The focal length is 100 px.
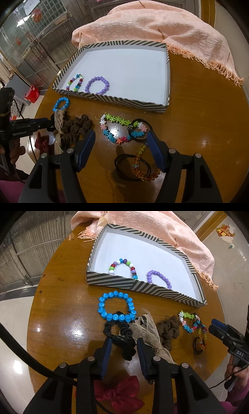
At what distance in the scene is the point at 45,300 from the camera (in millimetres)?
127

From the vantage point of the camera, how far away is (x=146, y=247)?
24.6cm

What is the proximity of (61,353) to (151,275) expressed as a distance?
9.60 inches

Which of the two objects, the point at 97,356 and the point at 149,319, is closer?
the point at 97,356

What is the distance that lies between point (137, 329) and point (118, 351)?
0.151 feet

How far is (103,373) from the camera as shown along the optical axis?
6.8 centimetres

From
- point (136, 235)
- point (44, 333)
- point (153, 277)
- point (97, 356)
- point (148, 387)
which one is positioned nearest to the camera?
point (97, 356)

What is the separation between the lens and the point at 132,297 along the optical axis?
177 mm

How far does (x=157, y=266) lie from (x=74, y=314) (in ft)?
0.770

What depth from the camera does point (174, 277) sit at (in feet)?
0.787

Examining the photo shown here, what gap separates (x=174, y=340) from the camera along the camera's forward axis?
179 millimetres

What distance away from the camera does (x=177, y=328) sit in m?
0.167

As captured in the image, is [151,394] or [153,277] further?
[153,277]

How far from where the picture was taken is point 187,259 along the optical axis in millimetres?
274

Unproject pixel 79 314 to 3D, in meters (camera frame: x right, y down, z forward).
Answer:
(-0.072, -0.002, 0.141)

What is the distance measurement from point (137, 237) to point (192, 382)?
1.205 ft

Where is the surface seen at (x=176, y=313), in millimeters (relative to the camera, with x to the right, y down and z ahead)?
(120, -6, 201)

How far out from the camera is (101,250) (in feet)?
0.611

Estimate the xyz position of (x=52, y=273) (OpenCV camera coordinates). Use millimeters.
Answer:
(-152, -87, 142)

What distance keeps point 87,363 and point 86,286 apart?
0.133m

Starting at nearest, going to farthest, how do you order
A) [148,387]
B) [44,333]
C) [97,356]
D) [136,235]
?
[97,356] < [44,333] < [148,387] < [136,235]

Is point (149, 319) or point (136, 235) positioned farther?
point (136, 235)

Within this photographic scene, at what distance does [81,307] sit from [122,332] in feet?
0.257
